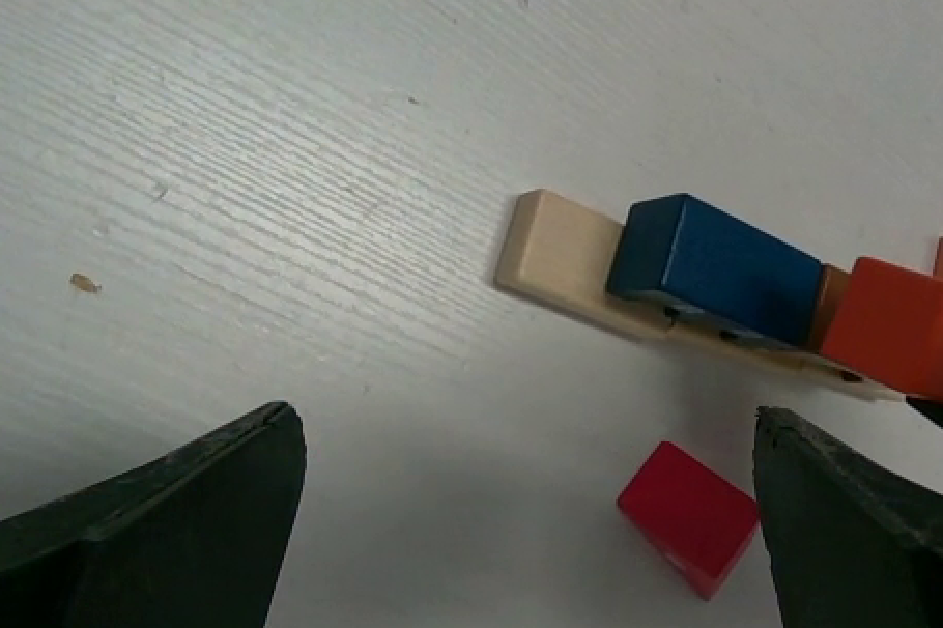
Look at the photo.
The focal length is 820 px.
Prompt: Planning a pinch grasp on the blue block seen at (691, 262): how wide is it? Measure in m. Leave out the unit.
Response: 0.032

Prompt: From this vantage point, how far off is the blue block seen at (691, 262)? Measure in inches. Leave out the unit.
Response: 9.3

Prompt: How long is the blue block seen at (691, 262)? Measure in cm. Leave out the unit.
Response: 6.4

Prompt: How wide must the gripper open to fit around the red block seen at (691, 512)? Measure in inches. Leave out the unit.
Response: 1.7

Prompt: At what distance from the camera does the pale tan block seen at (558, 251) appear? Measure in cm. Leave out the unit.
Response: 24.8

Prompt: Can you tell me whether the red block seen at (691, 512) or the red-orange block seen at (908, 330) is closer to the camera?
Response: red-orange block

